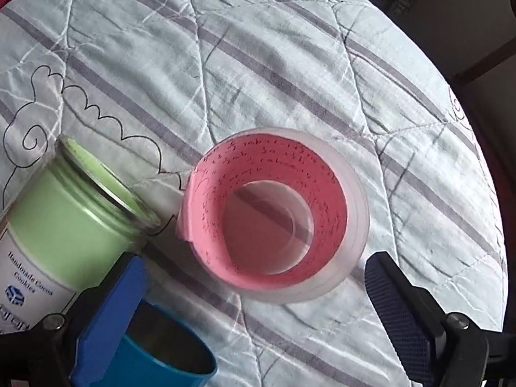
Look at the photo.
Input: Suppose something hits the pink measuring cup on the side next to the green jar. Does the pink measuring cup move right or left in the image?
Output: right
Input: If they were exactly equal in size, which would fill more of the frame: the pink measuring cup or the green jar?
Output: the green jar
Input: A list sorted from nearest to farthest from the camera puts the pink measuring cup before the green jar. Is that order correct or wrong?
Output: wrong
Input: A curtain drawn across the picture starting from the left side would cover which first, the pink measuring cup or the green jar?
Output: the green jar
